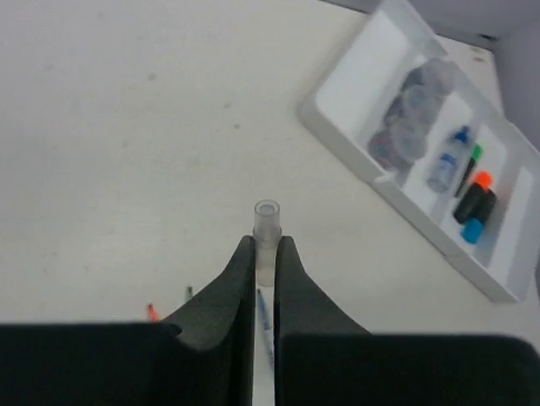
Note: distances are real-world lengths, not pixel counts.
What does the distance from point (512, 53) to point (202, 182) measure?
0.678m

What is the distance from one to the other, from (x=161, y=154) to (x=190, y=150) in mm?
32

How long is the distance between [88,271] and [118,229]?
47mm

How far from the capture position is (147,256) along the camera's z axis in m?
0.434

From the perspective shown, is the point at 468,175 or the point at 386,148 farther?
the point at 468,175

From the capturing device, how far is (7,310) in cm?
37.4

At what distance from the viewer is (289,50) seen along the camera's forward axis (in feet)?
1.830

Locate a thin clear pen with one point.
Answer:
(266, 214)

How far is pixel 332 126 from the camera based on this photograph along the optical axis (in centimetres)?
52.4

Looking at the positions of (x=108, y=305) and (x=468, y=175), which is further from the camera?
(x=468, y=175)

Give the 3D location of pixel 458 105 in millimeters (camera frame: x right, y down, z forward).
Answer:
(308, -160, 690)

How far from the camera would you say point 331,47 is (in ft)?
1.936

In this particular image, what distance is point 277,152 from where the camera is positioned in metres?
0.523

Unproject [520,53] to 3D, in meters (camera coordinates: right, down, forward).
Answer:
(0.471, -0.280, 0.781)

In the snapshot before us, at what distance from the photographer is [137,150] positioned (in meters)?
0.447

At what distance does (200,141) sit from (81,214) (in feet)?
0.470

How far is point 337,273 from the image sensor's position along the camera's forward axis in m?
0.531

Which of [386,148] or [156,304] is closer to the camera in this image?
[156,304]
